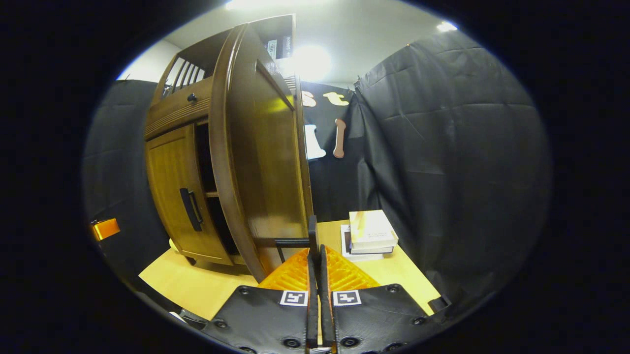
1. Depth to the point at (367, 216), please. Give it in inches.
The depth is 27.4 inches.
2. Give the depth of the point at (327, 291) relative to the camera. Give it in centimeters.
The point at (327, 291) sits about 6.8 centimeters away.
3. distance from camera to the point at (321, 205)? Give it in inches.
36.2 inches, roughly.
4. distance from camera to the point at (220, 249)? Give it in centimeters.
I'd say 39.3 centimeters.
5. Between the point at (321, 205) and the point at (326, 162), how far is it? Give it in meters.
0.303 meters or so.
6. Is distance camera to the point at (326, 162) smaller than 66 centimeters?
Nope
